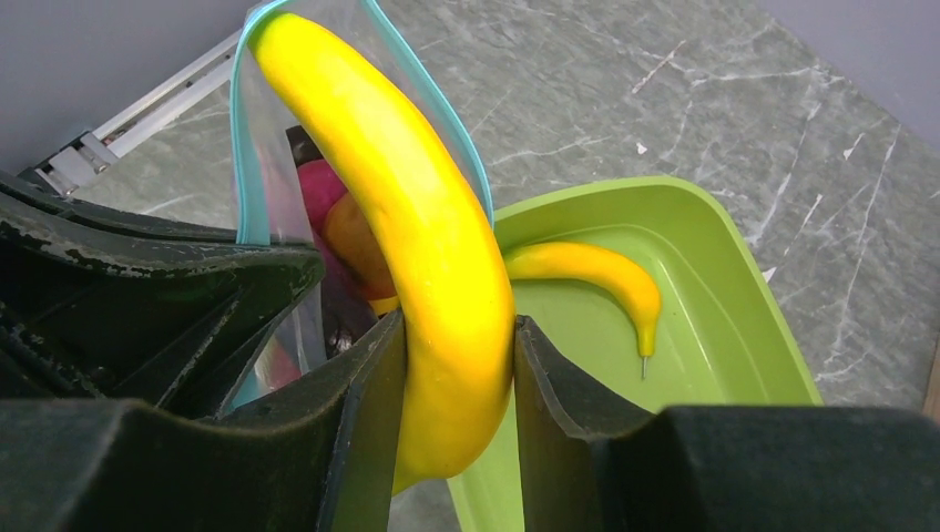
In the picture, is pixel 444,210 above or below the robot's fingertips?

above

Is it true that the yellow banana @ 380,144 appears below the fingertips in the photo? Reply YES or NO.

NO

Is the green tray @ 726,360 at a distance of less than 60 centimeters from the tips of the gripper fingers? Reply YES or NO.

YES

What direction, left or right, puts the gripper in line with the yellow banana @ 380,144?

left

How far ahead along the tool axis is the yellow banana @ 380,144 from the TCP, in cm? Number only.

2.7

